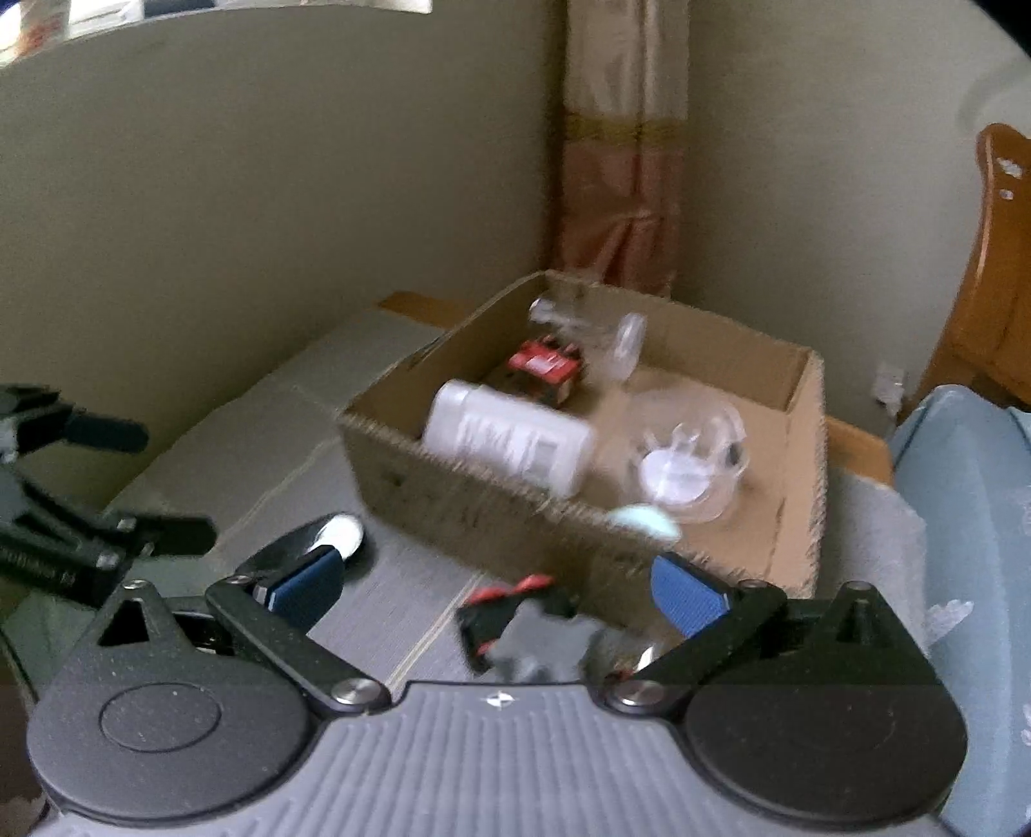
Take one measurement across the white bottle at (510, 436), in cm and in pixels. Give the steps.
True size ≈ 8.7 cm
Edge pixels: (431, 409), (587, 464)
Size in pixels = √((587 - 431)² + (464 - 409)²) = 165 px
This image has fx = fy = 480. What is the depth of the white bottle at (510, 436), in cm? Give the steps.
Distance from the camera = focal length × true size / size in pixels = 480 × 8.7 / 165 = 25.3 cm
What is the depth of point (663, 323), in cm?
37.3
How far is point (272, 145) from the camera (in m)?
0.36
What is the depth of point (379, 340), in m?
0.44
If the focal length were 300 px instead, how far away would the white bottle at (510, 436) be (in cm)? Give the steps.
Distance from the camera = focal length × true size / size in pixels = 300 × 8.7 / 165 = 15.8 cm
